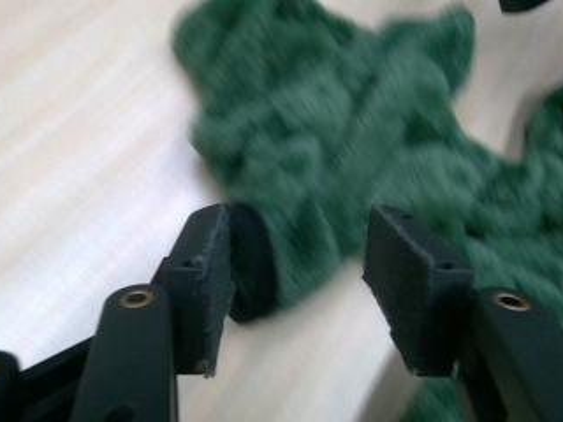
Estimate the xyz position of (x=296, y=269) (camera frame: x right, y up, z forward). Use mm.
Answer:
(6, -25, 163)

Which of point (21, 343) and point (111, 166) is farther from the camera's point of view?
point (111, 166)

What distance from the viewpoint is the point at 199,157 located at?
0.196 meters

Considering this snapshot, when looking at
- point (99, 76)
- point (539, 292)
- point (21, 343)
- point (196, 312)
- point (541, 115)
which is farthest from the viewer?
point (541, 115)

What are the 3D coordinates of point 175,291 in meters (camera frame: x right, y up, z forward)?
(-0.020, -0.015, 0.072)

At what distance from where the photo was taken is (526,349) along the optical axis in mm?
59

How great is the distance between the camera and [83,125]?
193 mm

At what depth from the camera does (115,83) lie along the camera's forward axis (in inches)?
8.10

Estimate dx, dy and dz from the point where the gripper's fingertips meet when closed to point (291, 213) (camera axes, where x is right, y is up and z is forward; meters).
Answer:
(-0.001, 0.006, 0.047)

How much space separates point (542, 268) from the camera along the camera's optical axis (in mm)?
181

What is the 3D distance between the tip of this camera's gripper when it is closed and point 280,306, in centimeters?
6.1

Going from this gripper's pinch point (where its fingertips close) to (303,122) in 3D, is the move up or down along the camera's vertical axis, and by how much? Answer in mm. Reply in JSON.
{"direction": "up", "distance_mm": 48}

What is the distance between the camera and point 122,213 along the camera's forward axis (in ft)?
0.586

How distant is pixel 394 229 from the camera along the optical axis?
8.9 cm

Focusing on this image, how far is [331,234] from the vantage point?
0.556 ft

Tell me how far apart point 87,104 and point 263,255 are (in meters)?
0.131

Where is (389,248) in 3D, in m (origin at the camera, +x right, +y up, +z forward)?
(0.026, -0.009, 0.092)

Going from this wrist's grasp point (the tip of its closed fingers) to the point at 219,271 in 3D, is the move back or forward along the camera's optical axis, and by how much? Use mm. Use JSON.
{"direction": "back", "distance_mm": 26}

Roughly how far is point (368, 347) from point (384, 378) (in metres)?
0.014

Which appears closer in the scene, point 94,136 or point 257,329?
point 257,329

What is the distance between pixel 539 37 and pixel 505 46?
2.9 cm

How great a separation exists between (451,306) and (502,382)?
18 millimetres

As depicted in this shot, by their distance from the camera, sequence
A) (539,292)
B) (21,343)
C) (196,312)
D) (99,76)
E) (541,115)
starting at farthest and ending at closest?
(541,115) > (99,76) > (539,292) > (21,343) > (196,312)

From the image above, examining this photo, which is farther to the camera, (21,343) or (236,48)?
(236,48)

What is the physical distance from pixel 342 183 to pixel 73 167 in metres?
0.131

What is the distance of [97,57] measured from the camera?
0.692 ft

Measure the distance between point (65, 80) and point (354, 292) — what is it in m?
0.188
